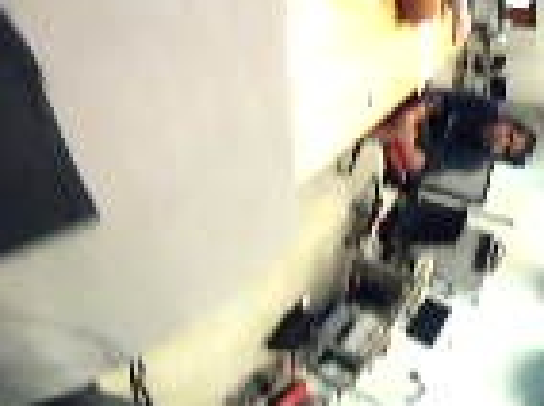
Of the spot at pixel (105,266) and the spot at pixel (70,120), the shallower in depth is the spot at pixel (70,120).
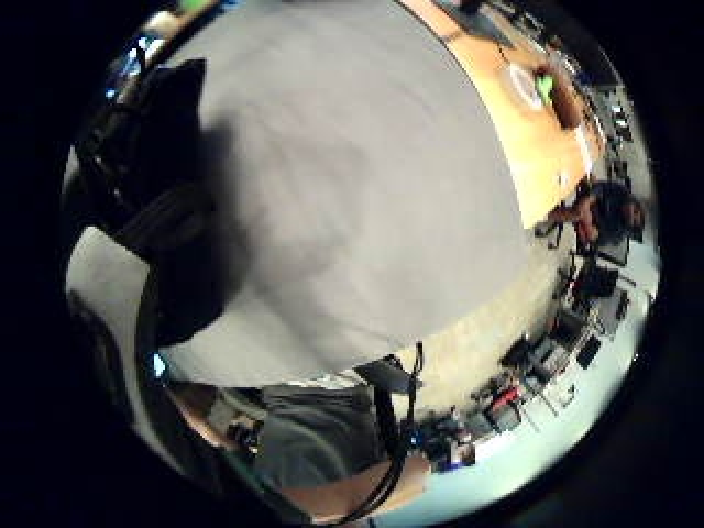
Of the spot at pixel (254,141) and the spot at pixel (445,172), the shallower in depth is the spot at pixel (254,141).
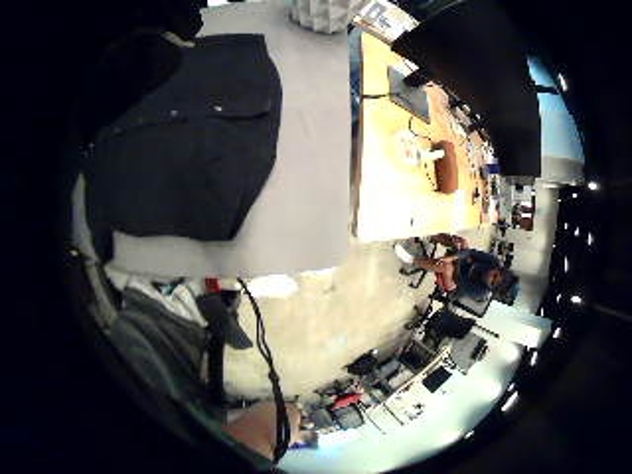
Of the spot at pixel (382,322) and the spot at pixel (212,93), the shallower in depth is the spot at pixel (212,93).
